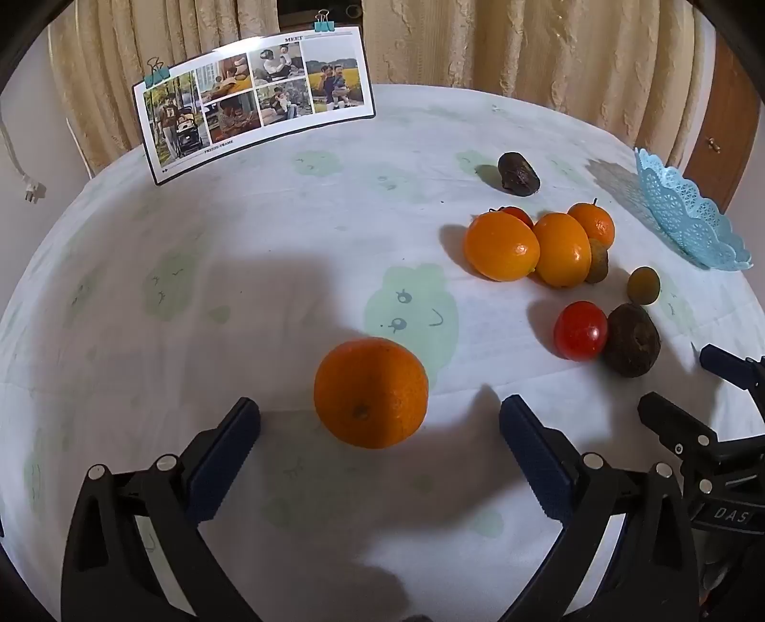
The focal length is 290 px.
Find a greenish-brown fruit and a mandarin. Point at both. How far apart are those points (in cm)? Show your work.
Greenish-brown fruit: pixel (598, 266), depth ≈ 14.3 cm
Mandarin: pixel (370, 385), depth ≈ 8.6 cm
Gap across the image ≈ 14.7 cm
Depth gap = 14.3 − 8.6 = 5.7 cm
Distance = √(gap across the image² + depth gap²) = √(14.7² + 5.7²) = 15.8 cm
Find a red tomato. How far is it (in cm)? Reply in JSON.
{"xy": [580, 333], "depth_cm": 11.3}
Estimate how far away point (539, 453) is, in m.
0.073
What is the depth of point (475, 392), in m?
0.118
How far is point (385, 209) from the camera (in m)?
0.193
